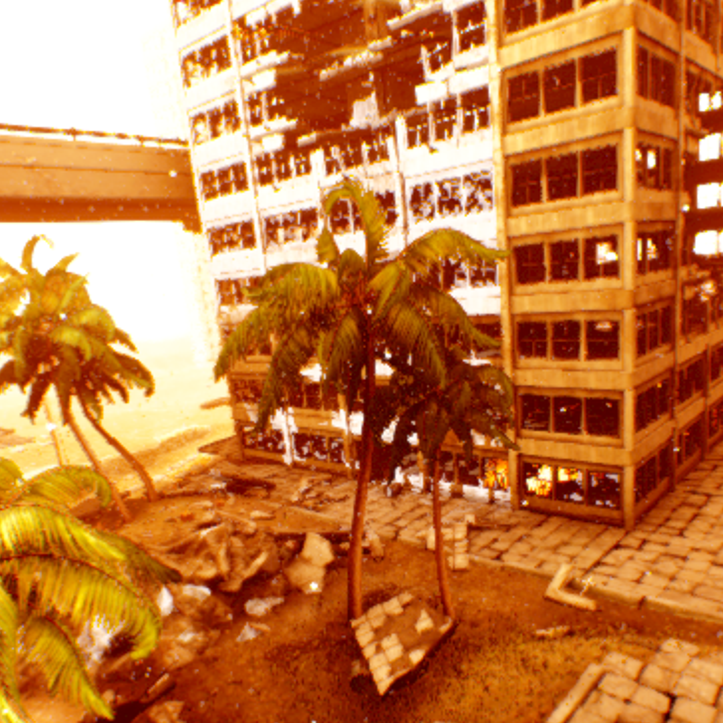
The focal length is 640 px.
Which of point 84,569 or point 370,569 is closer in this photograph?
point 84,569

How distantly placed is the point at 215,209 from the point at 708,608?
31.9m

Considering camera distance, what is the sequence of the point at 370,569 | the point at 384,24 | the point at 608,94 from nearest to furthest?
the point at 370,569 < the point at 608,94 < the point at 384,24

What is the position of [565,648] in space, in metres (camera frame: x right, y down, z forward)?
(5.45, 7.69, 15.97)

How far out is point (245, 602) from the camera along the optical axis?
20584mm

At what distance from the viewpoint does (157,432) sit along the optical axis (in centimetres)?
5232

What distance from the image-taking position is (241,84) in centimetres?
3505

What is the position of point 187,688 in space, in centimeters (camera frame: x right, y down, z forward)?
(-481, 910, 1679)

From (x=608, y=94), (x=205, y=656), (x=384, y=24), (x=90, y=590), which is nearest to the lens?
(x=90, y=590)

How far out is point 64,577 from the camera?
9.41 meters

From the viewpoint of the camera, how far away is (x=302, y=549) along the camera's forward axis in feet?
81.0

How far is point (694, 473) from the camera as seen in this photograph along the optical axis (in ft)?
97.4

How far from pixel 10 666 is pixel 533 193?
3598cm

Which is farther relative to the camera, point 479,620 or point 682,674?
point 479,620

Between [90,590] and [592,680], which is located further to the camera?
[592,680]

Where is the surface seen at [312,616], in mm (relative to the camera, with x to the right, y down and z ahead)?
(-1569, 8371, 19882)

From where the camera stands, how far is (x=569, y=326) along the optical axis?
133 ft

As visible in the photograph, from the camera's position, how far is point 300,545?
2489 centimetres

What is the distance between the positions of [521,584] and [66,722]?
14269 millimetres

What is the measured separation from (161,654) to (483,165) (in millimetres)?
21299

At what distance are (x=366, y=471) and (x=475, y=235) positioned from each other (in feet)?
42.0

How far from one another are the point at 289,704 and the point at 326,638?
117 inches

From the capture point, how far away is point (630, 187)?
22581 millimetres
